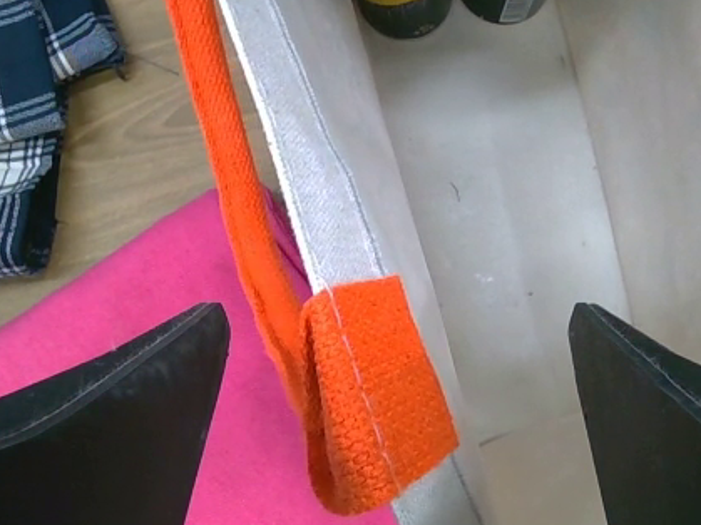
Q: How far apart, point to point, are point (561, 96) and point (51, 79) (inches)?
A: 11.1 inches
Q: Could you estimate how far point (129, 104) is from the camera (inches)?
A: 15.3 inches
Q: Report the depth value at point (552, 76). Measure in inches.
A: 14.7 inches
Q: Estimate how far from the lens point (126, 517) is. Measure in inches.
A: 4.2 inches
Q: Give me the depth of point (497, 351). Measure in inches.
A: 14.0 inches
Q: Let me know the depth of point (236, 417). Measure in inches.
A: 13.3 inches
